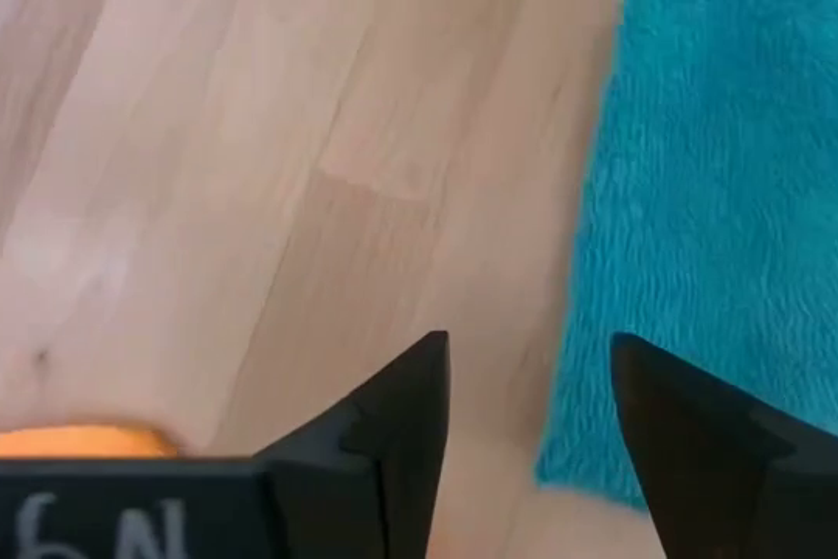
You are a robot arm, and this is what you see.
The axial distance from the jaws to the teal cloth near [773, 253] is 2 inches.
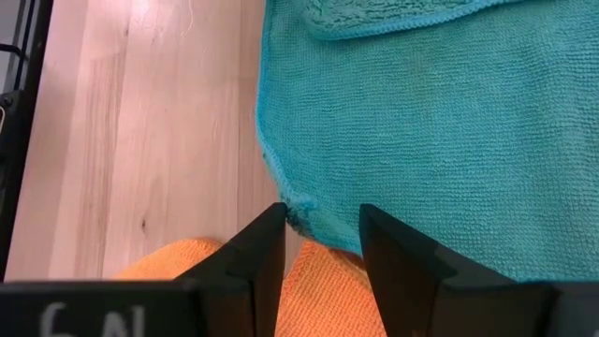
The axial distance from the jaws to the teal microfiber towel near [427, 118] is 2 inches.
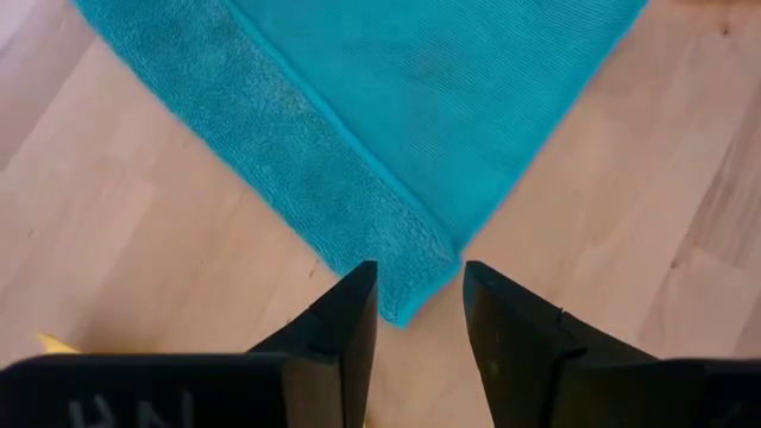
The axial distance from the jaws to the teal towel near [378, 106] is 6 inches.
